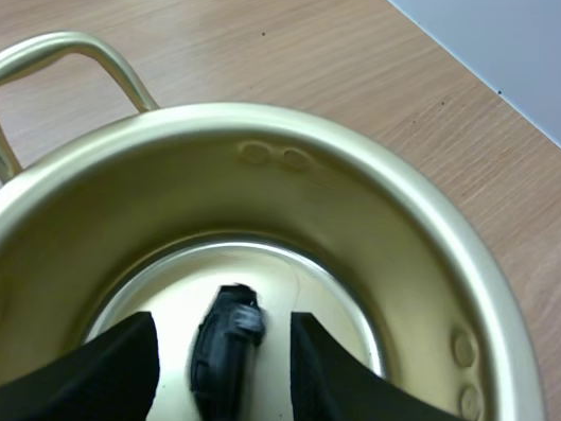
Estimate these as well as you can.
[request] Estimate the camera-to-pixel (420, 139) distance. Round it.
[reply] About 23cm
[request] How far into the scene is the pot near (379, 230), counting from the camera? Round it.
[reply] About 14cm
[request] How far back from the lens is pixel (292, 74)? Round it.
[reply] About 25cm
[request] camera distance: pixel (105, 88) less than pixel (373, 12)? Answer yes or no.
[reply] Yes
